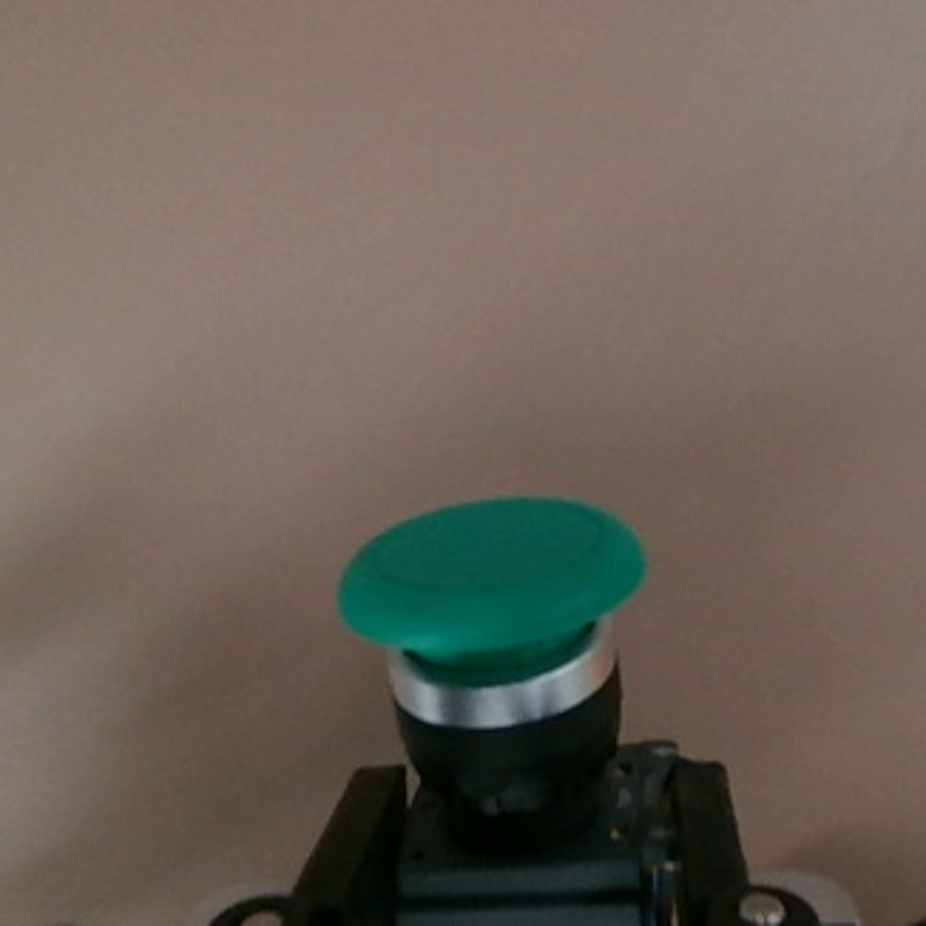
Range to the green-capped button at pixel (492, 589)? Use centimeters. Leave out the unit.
14.3
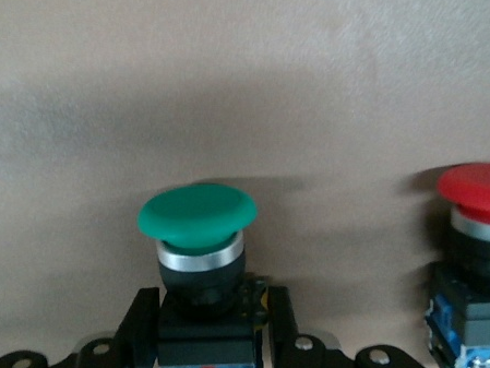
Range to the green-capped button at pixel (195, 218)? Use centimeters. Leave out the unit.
13.3
